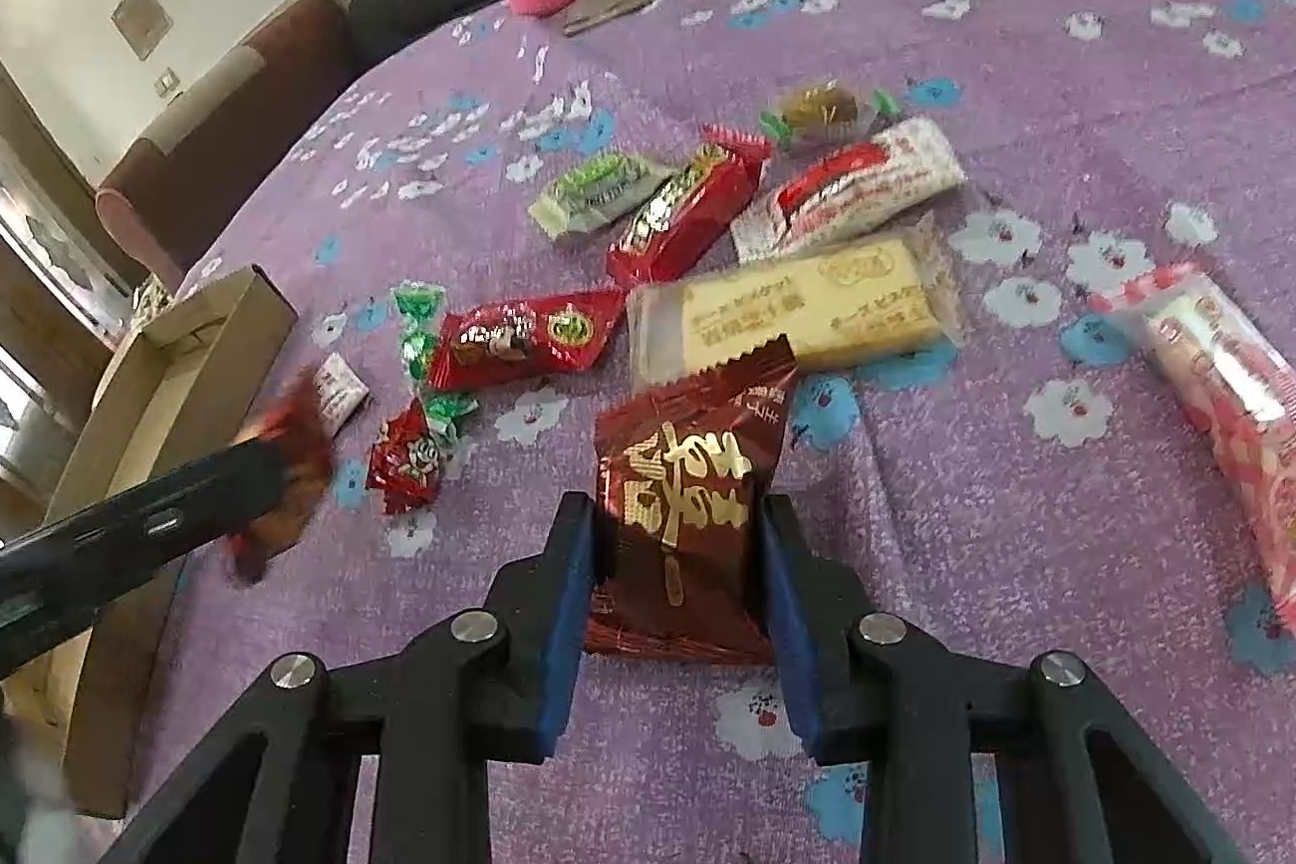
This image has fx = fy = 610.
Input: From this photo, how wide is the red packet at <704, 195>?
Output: Looks like 26 millimeters.
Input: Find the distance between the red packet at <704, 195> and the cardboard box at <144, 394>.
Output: Around 443 millimeters.
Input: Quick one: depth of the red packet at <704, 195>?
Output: The camera is 193 millimeters from the red packet at <704, 195>.
